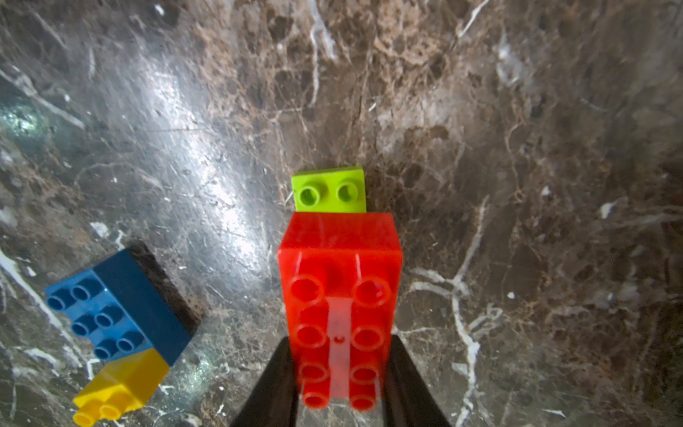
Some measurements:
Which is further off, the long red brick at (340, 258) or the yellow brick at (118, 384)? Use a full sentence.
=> Of the long red brick at (340, 258) and the yellow brick at (118, 384), the one with the larger depth is the yellow brick.
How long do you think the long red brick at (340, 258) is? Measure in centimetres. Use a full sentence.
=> In the real world, the longest dimension of the long red brick at (340, 258) is about 6.4 centimeters.
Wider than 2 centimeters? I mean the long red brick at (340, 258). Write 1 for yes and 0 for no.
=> 1
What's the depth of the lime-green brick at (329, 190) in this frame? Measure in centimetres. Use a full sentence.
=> The distance from the camera to the lime-green brick at (329, 190) comes out to 10.5 centimeters.
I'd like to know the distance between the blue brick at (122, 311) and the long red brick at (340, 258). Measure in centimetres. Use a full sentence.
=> In the real scene, the blue brick at (122, 311) and the long red brick at (340, 258) are separated by 13.0 centimeters, point to point.
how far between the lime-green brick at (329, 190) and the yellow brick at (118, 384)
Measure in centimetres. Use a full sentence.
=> Measured in 3D, the distance from the lime-green brick at (329, 190) to the yellow brick at (118, 384) is 13.0 centimeters.
